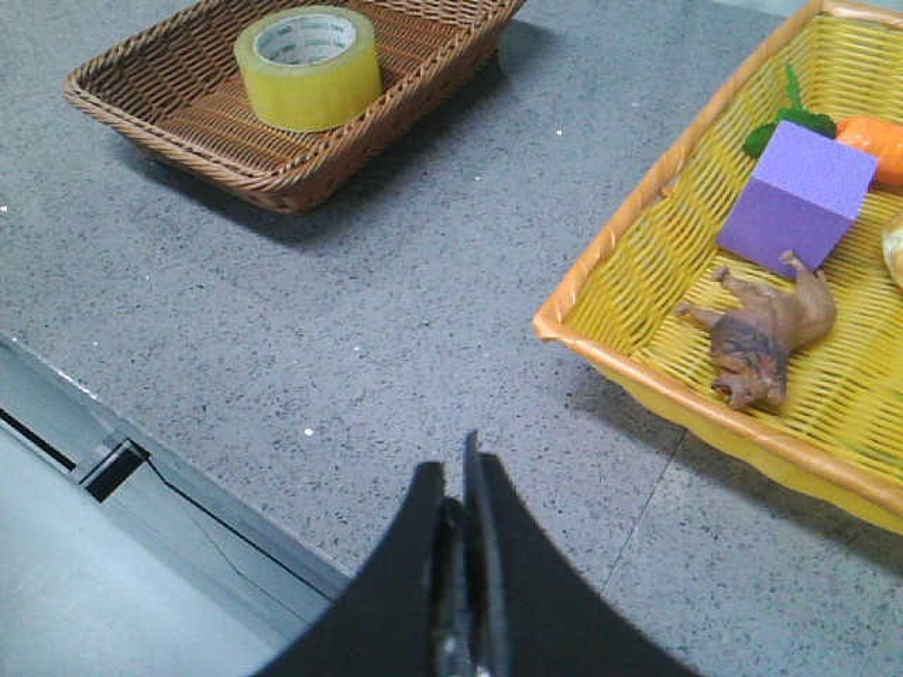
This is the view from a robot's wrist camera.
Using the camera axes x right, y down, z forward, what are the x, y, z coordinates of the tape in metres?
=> (-0.104, -0.191, 0.522)
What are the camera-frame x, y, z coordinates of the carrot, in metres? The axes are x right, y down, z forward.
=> (0.274, -0.121, 0.451)
